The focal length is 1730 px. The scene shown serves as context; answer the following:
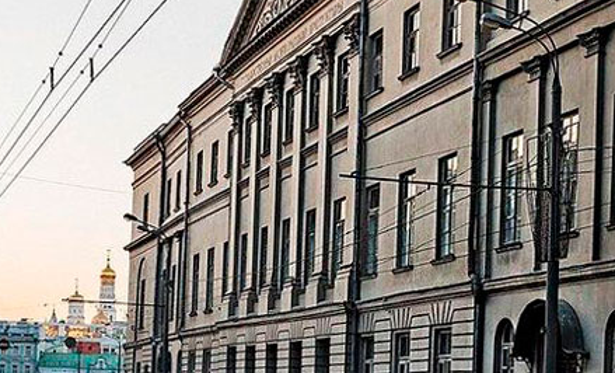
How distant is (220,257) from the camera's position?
66.7 metres

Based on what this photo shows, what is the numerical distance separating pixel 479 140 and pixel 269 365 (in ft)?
63.9

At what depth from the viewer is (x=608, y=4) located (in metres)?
33.8

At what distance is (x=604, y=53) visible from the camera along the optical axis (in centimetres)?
3411

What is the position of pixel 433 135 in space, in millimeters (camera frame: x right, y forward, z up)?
(3180, 43652, 1289)

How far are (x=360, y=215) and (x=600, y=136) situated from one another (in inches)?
612

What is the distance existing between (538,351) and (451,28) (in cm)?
980

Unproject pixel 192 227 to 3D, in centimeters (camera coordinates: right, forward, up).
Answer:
(-487, 7329, -175)

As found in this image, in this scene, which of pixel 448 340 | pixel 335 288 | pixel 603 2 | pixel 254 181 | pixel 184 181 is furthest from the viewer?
pixel 184 181

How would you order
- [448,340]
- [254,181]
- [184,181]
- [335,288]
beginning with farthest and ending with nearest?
[184,181] > [254,181] > [335,288] > [448,340]

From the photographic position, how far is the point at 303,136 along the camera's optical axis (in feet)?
183

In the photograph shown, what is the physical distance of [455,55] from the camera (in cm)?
4227

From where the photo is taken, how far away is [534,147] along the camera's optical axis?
1472 inches

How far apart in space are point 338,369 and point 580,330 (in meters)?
16.3

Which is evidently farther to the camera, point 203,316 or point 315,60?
point 203,316

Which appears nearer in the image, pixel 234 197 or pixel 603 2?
pixel 603 2

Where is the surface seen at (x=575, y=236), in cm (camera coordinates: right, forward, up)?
(541, 3500, -101)

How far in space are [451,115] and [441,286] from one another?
420 centimetres

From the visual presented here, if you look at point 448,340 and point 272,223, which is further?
point 272,223

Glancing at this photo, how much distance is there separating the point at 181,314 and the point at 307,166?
64.4ft

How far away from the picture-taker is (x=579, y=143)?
35.1 meters

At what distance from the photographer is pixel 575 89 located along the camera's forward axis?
35.4 m

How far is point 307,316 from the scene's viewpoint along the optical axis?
53417 millimetres
